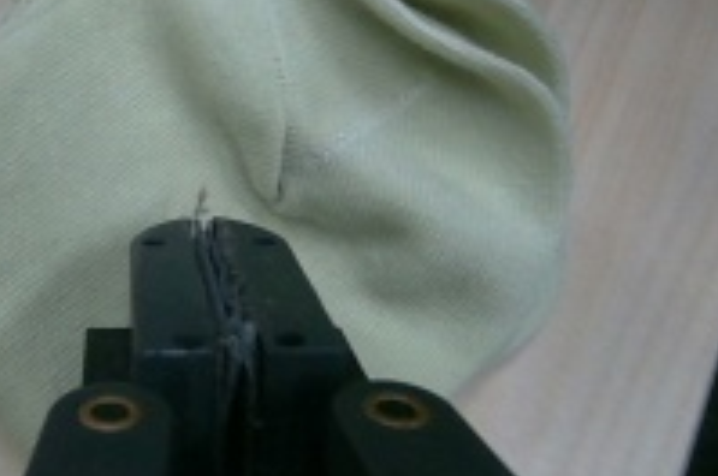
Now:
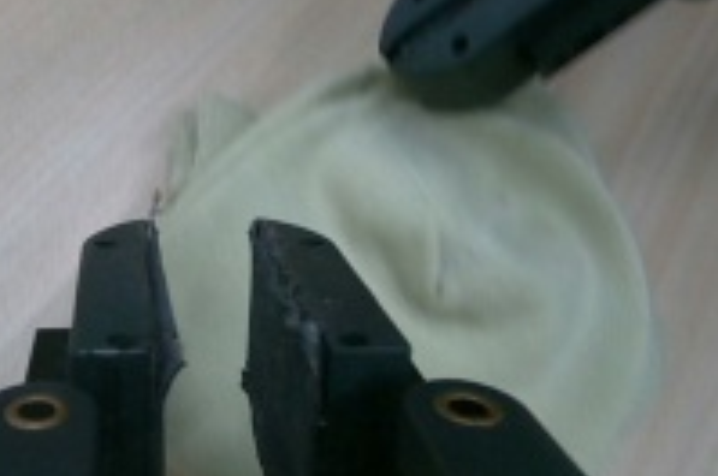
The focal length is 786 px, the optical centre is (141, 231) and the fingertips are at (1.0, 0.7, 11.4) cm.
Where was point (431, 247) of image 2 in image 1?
[275, 137]
